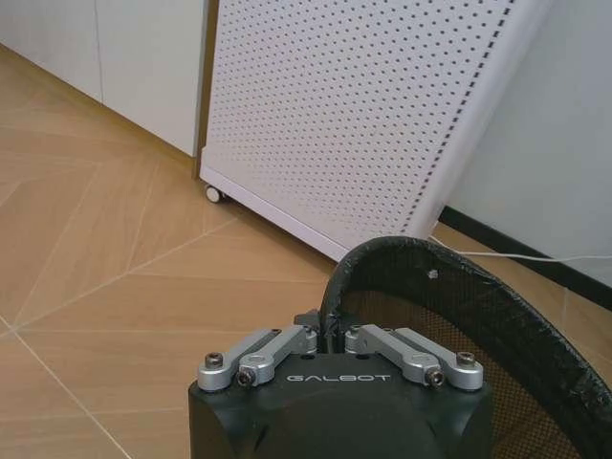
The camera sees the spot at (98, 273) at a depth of 58.0 cm.
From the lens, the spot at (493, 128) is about 84.4 cm away.
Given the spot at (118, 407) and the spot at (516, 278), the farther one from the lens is the spot at (516, 278).
